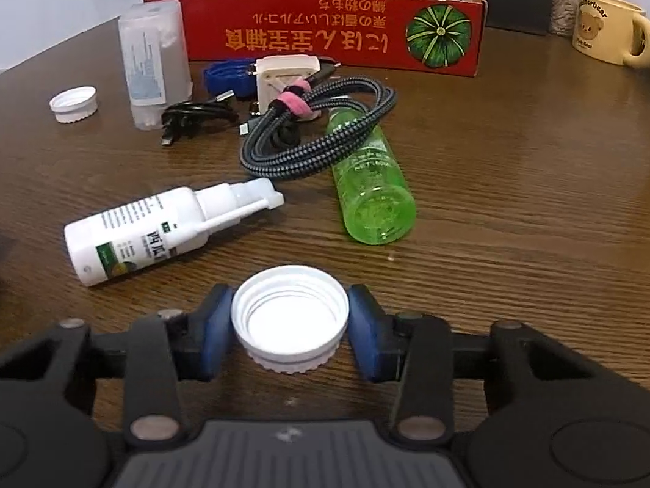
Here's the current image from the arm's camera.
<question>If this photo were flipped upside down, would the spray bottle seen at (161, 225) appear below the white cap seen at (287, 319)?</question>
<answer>Yes.</answer>
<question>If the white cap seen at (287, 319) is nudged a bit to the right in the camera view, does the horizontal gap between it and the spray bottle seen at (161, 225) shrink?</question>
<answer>No.</answer>
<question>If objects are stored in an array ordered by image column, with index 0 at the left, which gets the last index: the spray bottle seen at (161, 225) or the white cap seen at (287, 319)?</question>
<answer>The white cap.</answer>
